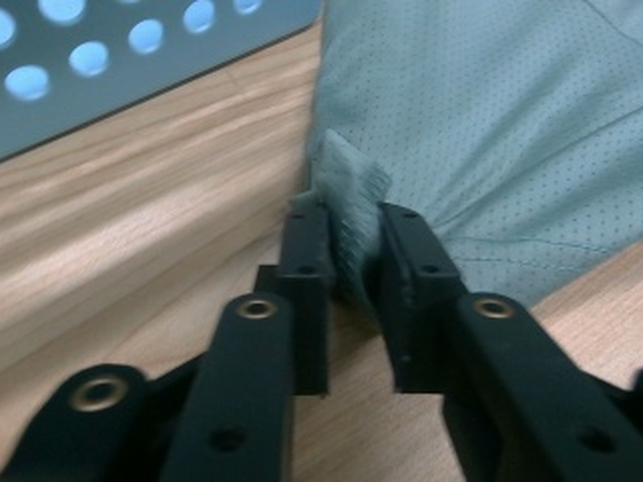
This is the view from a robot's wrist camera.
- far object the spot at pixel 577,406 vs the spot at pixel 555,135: spot at pixel 555,135
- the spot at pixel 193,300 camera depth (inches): 4.4
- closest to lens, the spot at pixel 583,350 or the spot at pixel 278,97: spot at pixel 583,350
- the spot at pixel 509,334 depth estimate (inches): 2.5
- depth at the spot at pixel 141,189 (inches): 4.8
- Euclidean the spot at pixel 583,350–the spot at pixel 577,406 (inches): 3.2
